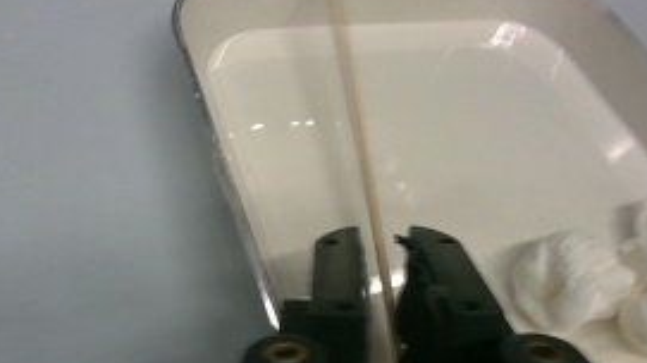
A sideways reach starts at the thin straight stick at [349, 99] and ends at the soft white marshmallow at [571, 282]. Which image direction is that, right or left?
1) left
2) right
2) right
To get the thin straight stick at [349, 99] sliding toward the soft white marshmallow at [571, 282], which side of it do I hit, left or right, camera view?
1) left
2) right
1) left
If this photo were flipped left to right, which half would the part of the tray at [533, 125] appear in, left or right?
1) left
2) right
1) left
